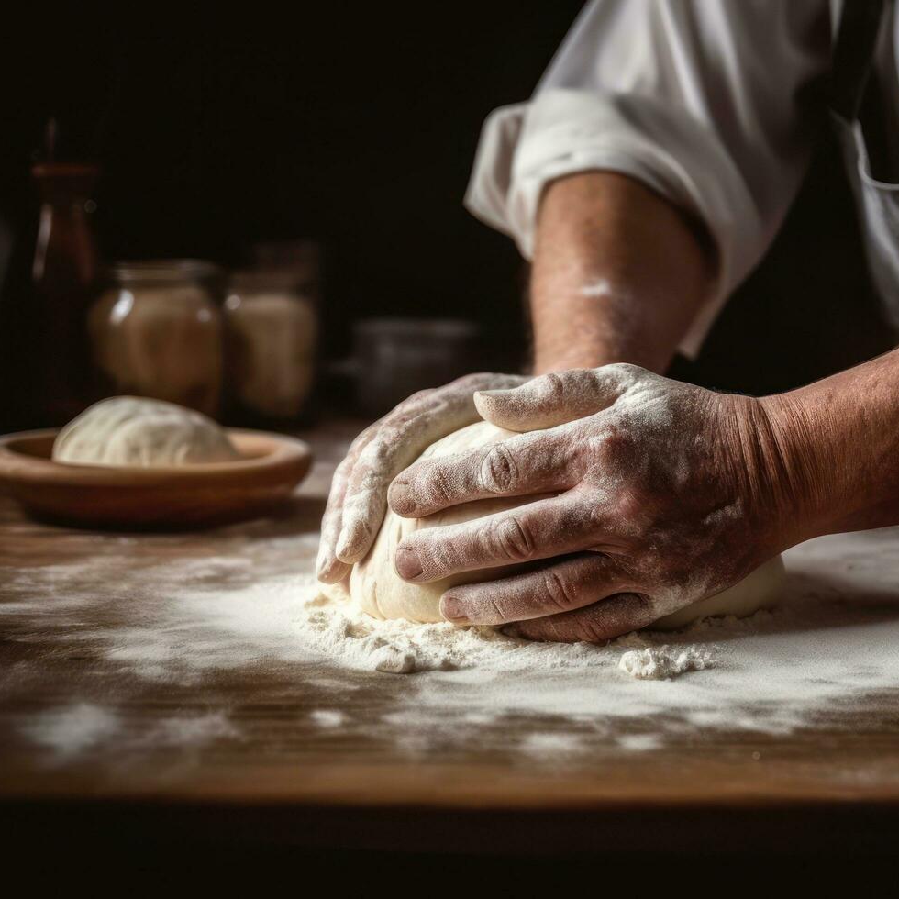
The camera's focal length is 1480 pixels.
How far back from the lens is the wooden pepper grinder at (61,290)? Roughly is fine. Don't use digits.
forty-four inches
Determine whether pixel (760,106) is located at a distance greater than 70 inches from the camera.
no
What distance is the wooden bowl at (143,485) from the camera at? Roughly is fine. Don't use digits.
thirty-five inches
